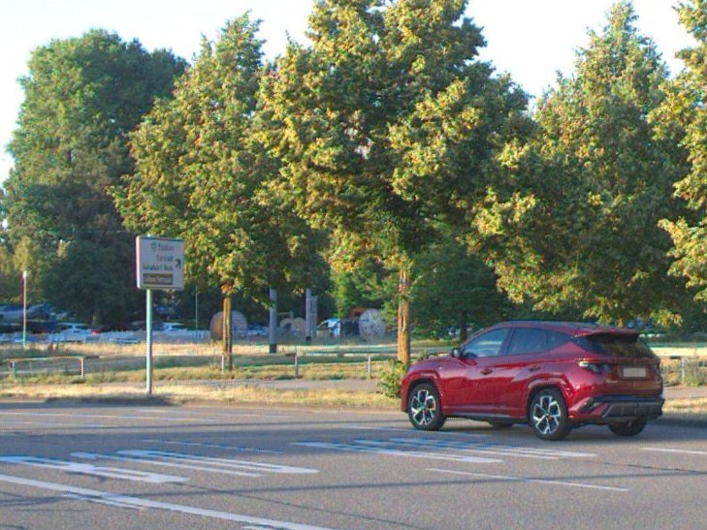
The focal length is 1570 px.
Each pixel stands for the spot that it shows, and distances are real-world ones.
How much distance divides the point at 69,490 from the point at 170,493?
3.14 ft

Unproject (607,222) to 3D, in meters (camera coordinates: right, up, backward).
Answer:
(6.26, 1.02, -38.29)

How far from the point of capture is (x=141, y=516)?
12857mm

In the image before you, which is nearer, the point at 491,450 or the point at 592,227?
the point at 491,450

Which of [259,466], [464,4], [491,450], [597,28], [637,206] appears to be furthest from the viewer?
[597,28]

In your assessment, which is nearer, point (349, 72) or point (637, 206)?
point (349, 72)

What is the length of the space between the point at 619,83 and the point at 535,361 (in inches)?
693

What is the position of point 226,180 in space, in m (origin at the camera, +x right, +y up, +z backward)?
(-3.49, 2.22, -44.19)

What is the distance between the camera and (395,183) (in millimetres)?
31934

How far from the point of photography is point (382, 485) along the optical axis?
605 inches

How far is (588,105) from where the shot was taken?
127 feet

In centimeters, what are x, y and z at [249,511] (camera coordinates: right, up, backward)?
(-86, -196, -1322)

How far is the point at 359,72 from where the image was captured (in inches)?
1274

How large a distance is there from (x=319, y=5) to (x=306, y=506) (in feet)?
71.3

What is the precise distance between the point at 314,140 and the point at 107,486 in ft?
55.0

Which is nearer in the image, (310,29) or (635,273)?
(310,29)

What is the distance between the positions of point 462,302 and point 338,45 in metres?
46.0

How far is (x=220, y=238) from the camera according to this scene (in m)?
45.2

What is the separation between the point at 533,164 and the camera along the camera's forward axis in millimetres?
32354

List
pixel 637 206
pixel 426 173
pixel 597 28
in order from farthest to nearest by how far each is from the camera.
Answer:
1. pixel 597 28
2. pixel 637 206
3. pixel 426 173

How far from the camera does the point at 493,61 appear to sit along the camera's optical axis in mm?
34010

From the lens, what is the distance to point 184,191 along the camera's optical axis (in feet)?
154

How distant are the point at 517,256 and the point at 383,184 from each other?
3.38 meters
